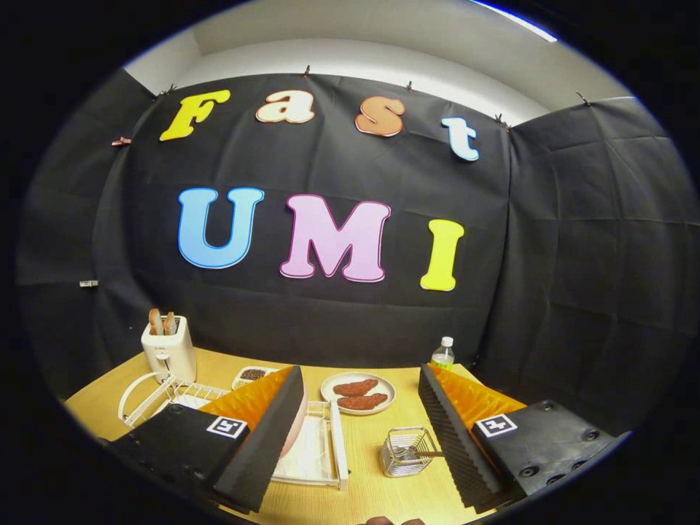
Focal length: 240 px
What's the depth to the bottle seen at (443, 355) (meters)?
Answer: 0.518
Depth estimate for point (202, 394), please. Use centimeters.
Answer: 42.8
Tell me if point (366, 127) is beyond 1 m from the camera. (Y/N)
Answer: N.
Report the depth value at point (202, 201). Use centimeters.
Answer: 67.7
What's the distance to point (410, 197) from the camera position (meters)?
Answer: 0.811
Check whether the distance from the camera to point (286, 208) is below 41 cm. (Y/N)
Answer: N.
